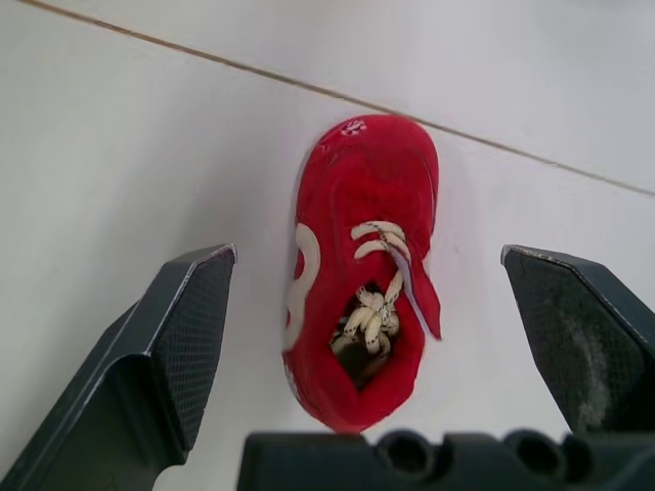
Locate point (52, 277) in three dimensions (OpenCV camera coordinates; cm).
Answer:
(-12.0, 1.4, 17.1)

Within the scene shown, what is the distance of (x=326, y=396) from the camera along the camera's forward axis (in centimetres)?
14.7

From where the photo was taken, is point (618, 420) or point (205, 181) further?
point (205, 181)

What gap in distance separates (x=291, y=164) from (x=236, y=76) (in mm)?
58

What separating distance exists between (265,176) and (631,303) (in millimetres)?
161

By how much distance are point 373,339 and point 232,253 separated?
0.233 feet

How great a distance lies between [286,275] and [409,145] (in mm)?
85

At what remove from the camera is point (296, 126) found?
207mm

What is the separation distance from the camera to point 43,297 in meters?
0.169

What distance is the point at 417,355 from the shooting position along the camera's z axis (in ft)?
0.540

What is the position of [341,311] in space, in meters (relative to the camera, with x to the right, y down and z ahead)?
(0.005, 0.025, 0.153)

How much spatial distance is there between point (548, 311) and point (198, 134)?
0.176 meters

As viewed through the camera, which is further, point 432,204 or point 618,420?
point 432,204

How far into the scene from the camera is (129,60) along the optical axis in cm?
20.6

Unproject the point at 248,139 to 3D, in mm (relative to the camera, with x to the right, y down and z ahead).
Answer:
(-41, -54, 202)

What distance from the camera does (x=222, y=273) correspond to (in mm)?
93

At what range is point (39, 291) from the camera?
0.169m

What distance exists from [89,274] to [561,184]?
0.241 metres

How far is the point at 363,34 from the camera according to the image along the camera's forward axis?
0.747 feet

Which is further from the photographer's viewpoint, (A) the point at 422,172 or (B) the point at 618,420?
(A) the point at 422,172

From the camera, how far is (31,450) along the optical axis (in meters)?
0.050
